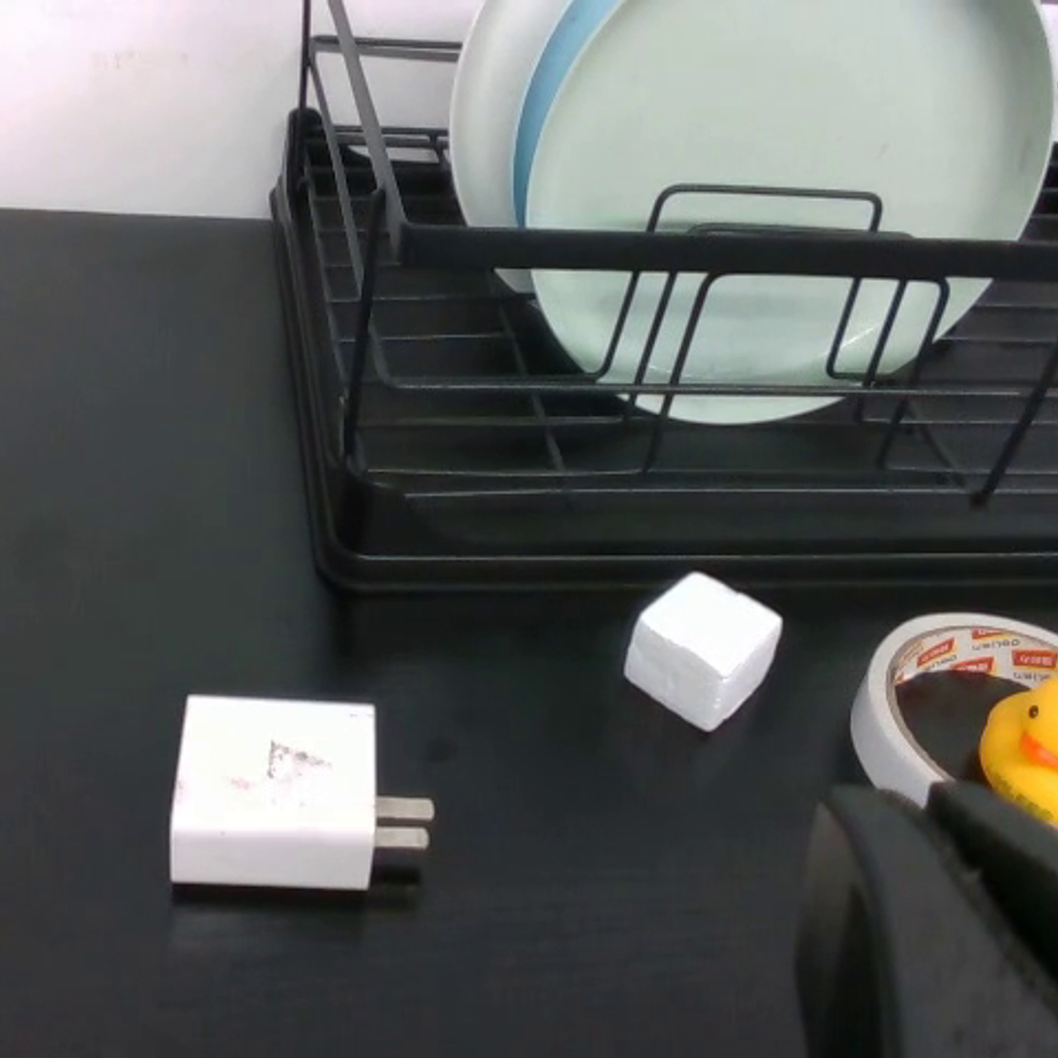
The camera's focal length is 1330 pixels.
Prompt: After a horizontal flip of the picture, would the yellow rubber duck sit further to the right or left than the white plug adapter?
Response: left

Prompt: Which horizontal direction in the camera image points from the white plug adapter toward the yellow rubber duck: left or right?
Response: right

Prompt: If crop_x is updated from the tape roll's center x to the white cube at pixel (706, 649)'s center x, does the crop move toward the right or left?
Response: left

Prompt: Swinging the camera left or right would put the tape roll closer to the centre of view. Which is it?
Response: right

